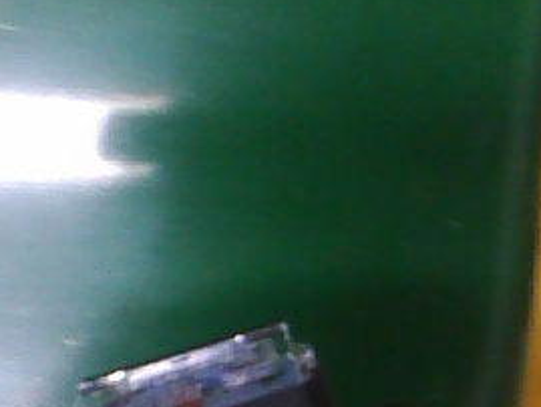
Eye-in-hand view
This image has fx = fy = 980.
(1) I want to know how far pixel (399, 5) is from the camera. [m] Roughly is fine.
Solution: roughly 0.22 meters
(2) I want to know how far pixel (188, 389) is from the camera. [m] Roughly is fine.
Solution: roughly 0.11 meters
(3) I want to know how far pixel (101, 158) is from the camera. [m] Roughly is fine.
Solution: roughly 0.22 meters
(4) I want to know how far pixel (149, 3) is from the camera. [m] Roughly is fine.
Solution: roughly 0.21 meters
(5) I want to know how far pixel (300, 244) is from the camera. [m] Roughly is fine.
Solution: roughly 0.22 meters
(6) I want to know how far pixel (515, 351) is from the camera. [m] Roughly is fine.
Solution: roughly 0.23 meters
